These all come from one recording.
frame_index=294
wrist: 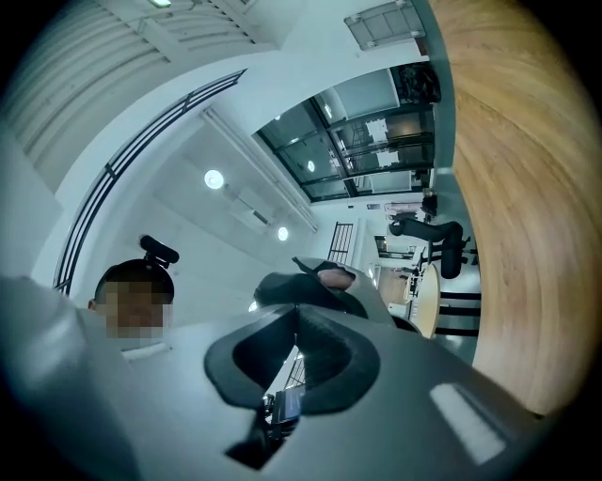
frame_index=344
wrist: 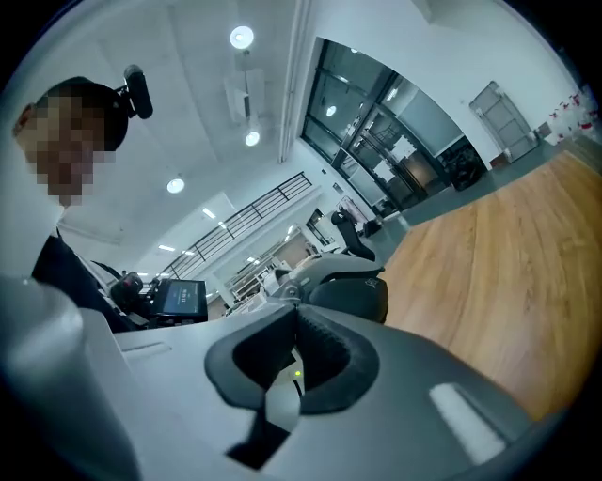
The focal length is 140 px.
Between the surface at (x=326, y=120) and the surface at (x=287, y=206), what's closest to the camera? the surface at (x=326, y=120)
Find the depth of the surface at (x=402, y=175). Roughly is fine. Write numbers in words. nine feet
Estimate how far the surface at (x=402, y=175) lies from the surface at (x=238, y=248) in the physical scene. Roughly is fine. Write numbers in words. fifteen feet
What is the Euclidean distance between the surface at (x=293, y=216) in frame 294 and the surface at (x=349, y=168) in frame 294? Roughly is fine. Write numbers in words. nine feet
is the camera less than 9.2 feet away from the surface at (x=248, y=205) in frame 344 no
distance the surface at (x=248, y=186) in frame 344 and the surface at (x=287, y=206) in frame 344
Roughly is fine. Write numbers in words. five feet
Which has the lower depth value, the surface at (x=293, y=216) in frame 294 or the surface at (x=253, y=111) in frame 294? the surface at (x=253, y=111) in frame 294
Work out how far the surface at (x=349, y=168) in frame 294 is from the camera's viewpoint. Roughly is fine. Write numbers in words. eleven feet
